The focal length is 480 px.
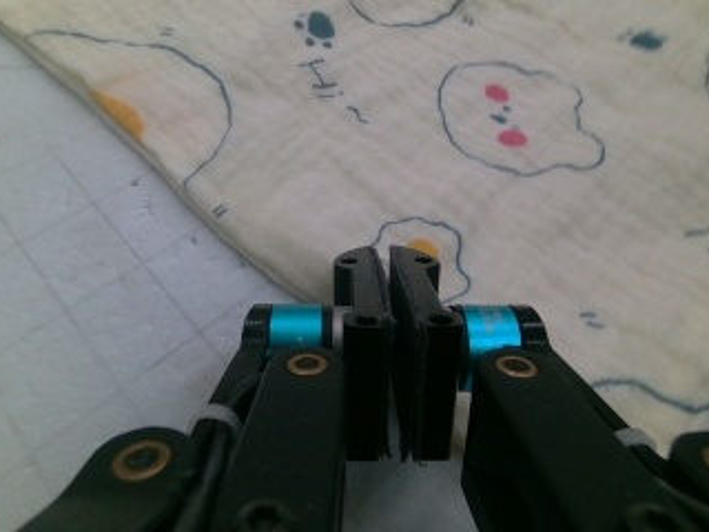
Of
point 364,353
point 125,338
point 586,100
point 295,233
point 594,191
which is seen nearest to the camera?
point 364,353

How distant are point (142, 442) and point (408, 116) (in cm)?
12.8

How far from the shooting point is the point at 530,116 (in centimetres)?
16.3

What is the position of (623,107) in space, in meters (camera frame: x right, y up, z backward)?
(0.094, 0.056, -0.172)

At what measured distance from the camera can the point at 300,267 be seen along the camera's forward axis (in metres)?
0.122

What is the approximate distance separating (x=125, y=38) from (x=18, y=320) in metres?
0.105

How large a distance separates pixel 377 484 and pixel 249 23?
0.517 feet

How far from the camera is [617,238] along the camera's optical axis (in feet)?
0.459

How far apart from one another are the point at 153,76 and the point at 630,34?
185mm

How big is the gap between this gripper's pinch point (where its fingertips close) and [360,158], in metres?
0.049

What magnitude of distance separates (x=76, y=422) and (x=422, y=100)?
0.441ft

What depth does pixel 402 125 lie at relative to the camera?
0.503ft

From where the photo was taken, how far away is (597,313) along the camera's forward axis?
126mm

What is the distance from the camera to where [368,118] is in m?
0.153

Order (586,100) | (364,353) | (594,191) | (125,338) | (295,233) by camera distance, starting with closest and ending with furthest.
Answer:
(364,353) → (125,338) → (295,233) → (594,191) → (586,100)

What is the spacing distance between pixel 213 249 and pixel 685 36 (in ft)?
0.688

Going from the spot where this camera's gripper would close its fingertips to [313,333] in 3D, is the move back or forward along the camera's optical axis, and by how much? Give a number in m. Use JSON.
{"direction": "back", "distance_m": 0.032}

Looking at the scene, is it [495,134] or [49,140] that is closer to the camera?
[49,140]

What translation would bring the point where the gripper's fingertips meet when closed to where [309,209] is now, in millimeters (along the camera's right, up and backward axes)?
(-17, 23, -18)

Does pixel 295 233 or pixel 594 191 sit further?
pixel 594 191

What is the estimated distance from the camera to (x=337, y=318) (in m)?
0.083

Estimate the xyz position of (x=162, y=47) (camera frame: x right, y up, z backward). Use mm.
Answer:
(-65, 74, -159)

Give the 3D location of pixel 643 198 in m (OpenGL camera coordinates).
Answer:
(0.088, 0.021, -0.150)

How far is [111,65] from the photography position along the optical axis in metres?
0.152

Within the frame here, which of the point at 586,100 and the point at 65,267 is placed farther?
the point at 586,100

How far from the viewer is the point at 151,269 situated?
0.381 ft

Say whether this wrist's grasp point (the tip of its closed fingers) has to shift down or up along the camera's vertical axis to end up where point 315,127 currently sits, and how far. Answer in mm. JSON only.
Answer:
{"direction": "up", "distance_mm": 50}
